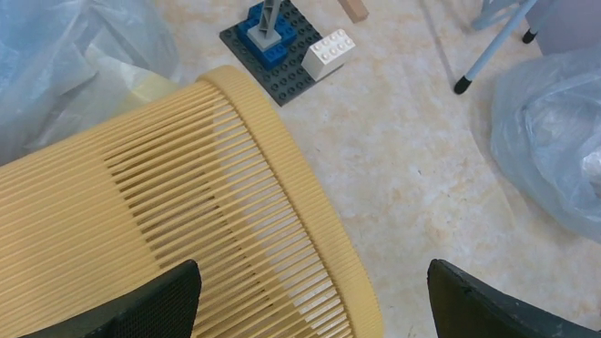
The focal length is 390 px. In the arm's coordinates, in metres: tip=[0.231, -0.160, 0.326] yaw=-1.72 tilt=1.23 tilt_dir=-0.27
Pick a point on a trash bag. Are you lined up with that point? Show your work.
Trash bag: pixel (22, 56)
Going straight down, the gripper lands at: (268, 299)
Offset right in the image ~ -0.178 m
Offset up in the image ~ 0.175 m
Image right, in the arm's axes = (cos(yaw), sin(yaw)) = (cos(-1.72), sin(-1.72)) = (-0.149, -0.989)
Image up, in the arm's axes = (-sin(yaw), cos(yaw)) = (0.989, -0.149)
Move = offset right * image right + offset up * image up = -0.178 * (-0.149, -0.989) + 0.175 * (0.989, -0.149) = (0.200, 0.150) m
Target = tip + move = (0.231, -0.160) + (0.200, 0.150) = (0.431, -0.010) m
Distance to move = sqrt(0.200**2 + 0.150**2) = 0.250 m
Lined up (within 0.02 m)? 0.250 >= 0.02, so no
